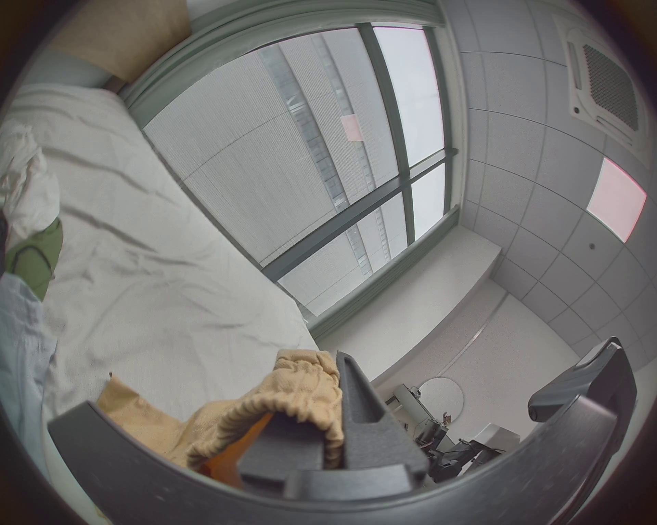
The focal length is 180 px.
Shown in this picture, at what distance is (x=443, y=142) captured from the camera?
1.688 meters

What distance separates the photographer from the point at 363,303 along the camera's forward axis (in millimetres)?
2107

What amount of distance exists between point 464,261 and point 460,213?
0.766m

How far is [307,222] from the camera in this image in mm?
1475

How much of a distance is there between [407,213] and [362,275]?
3.004ft

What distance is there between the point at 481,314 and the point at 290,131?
328.1cm

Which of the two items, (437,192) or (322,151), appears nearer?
(322,151)

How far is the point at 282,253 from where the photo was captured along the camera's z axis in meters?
1.519

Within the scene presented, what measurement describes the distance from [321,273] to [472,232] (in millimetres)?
2371

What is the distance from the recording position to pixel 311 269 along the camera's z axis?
1.659 m

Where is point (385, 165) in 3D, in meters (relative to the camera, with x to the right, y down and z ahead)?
(0.549, -0.936, 1.527)

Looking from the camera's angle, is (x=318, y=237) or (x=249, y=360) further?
(x=318, y=237)

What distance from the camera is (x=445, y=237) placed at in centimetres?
235.4

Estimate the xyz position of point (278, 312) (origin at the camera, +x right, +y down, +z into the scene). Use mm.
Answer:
(-308, 306, 1054)

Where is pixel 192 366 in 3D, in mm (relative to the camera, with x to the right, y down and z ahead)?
(-292, 222, 288)

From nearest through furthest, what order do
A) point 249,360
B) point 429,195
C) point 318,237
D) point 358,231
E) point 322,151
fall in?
1. point 249,360
2. point 322,151
3. point 318,237
4. point 358,231
5. point 429,195

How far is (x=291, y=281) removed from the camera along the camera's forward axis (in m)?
1.616

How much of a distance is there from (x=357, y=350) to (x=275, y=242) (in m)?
1.494

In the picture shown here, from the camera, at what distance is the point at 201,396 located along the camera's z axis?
0.253 meters

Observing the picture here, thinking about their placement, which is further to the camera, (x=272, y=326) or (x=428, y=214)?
(x=428, y=214)

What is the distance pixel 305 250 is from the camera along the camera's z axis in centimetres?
146.6

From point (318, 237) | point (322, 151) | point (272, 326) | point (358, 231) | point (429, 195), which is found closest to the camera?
point (272, 326)

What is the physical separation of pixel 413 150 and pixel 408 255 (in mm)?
1233
